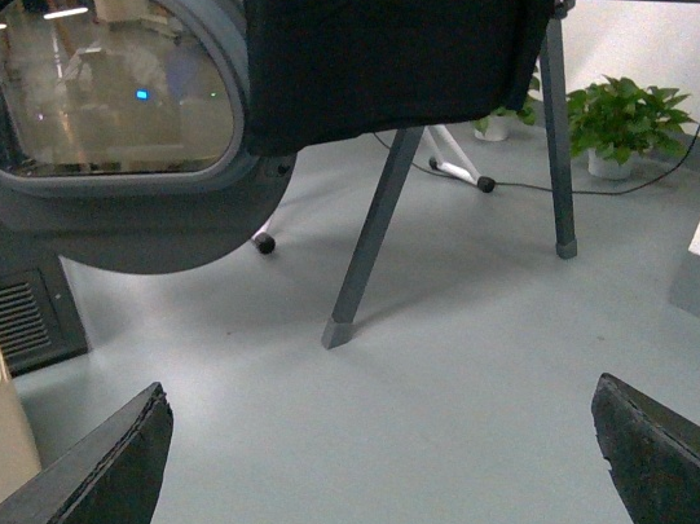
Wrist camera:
dist the surface at (197,181) to the surface at (523,67) (centimeters) = 52
depth diff the surface at (197,181) - the surface at (150,481) (centimeters) = 60
the surface at (252,123) camera range (centimeters) = 62
the surface at (563,245) camera depth (centimeters) = 125
the surface at (523,67) vs the surface at (299,348) closest = surface at (523,67)
the surface at (88,471) camera depth (centimeters) = 7
